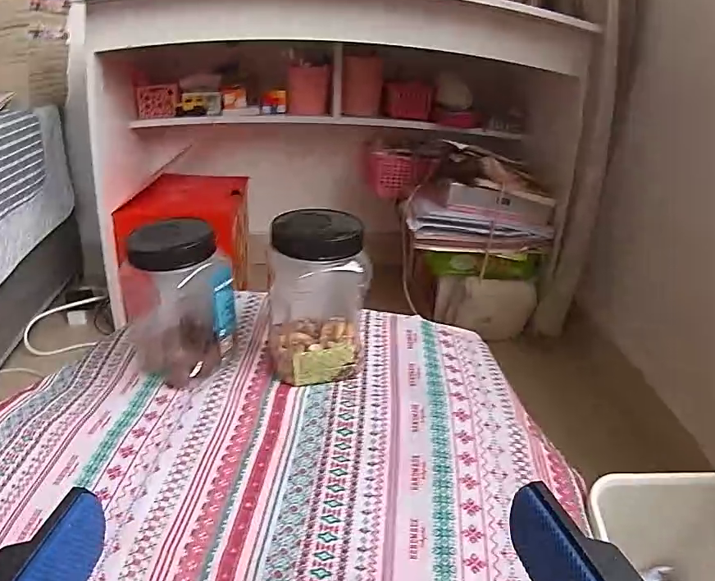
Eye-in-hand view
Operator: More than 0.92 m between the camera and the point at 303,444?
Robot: Nope.
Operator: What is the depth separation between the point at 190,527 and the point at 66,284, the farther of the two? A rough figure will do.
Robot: 0.83 m.
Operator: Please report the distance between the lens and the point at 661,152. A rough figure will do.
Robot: 0.87 m.
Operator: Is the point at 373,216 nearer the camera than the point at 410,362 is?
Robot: Nope.
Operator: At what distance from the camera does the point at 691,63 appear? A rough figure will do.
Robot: 0.74 m.
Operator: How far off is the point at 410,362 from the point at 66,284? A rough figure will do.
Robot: 1.04 m.
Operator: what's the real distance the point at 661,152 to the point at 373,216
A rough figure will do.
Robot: 0.81 m.
